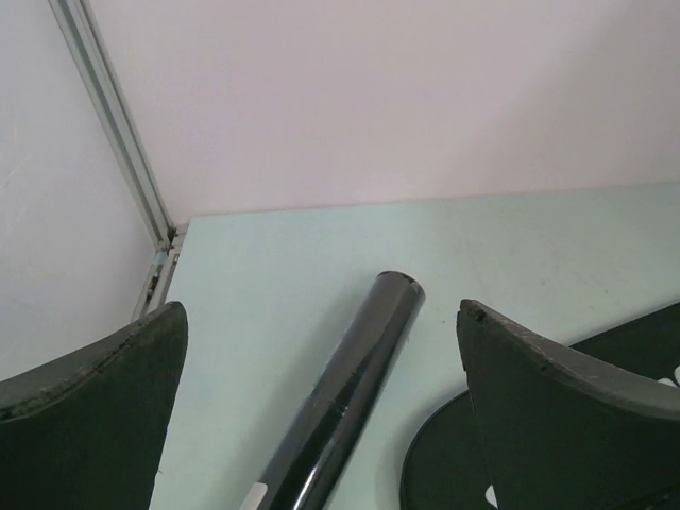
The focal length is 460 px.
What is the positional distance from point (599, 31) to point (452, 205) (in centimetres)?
29.4

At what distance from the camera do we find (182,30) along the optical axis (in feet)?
1.82

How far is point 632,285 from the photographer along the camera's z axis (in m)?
0.59

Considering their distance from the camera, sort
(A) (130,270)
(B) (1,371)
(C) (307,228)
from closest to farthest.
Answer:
(B) (1,371), (A) (130,270), (C) (307,228)

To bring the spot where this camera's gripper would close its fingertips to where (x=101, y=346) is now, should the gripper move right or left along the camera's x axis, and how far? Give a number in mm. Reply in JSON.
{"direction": "left", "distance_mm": 49}

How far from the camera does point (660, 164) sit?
72.1cm

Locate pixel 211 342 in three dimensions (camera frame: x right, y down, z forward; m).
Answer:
(-0.159, 0.108, 0.558)

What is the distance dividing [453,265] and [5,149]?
0.53 metres

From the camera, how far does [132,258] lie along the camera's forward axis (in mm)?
651

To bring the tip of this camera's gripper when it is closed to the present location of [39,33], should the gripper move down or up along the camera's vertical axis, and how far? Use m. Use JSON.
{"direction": "up", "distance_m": 0.254}

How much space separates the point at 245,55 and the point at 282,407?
43.2cm

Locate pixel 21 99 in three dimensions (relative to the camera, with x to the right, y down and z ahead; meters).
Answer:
(-0.315, -0.154, 0.439)

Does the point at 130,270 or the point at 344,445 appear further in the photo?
the point at 130,270

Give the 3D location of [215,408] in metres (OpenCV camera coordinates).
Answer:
(-0.137, 0.167, 0.492)

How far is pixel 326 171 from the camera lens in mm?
704

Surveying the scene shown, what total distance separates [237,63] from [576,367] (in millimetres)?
590

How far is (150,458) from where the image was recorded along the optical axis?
11.6cm

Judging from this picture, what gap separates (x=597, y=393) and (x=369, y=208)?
0.67 metres

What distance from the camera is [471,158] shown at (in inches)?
27.53

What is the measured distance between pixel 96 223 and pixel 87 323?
12.6 centimetres

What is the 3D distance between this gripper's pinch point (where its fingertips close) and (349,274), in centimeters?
48.4

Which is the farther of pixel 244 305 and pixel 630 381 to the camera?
pixel 244 305

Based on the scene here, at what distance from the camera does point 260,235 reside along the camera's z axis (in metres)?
0.70

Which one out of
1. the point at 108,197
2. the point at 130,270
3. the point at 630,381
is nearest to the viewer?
the point at 630,381

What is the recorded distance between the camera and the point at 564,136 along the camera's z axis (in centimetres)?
68.0

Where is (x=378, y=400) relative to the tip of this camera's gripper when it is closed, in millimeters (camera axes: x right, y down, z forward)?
(47, 138, 343)

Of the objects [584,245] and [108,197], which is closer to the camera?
[108,197]
